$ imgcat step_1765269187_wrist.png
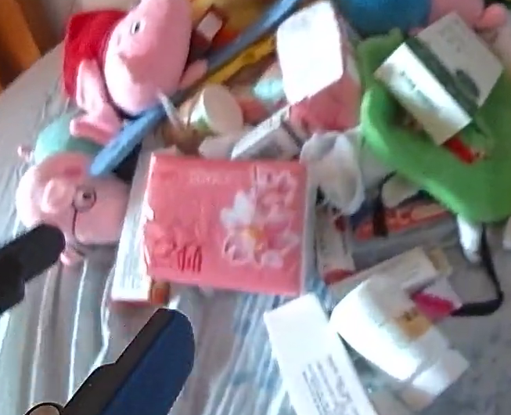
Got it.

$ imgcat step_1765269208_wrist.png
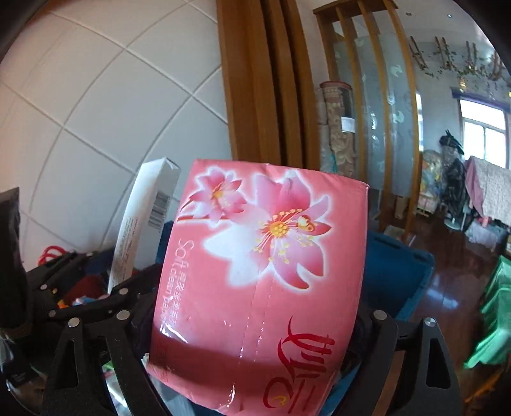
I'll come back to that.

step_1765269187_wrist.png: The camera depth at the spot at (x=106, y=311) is 0.379 m.
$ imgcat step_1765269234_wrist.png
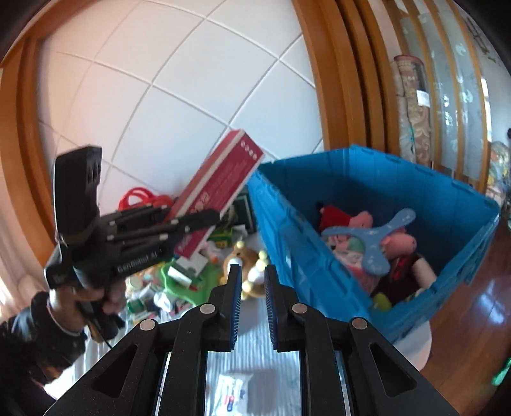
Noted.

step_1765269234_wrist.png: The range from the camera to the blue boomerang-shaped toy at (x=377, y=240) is 0.365 m.
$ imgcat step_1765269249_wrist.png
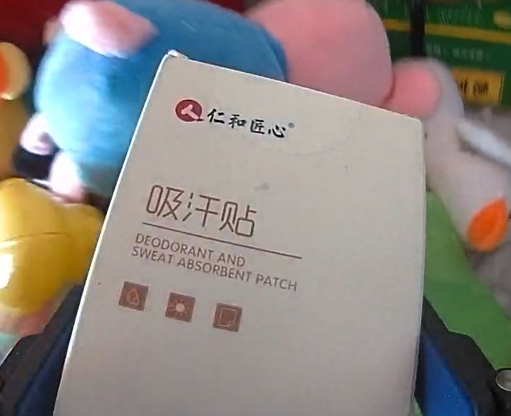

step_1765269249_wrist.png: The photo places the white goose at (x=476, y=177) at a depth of 0.198 m.
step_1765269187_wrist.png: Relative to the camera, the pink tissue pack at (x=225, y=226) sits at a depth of 0.308 m.
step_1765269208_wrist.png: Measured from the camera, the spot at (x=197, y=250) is 0.074 m away.
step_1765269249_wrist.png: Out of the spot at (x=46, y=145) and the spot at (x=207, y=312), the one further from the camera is the spot at (x=46, y=145).
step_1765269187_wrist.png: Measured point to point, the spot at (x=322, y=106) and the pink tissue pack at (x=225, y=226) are 0.111 m apart.
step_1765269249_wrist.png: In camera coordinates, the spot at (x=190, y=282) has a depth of 0.081 m.
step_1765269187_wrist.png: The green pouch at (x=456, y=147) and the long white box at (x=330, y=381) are 0.191 m apart.
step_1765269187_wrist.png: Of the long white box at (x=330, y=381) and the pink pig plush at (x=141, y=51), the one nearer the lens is the long white box.
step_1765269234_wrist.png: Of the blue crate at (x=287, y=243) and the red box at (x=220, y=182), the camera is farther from the blue crate.
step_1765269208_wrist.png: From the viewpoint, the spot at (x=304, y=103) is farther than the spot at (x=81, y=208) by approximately 0.264 m.
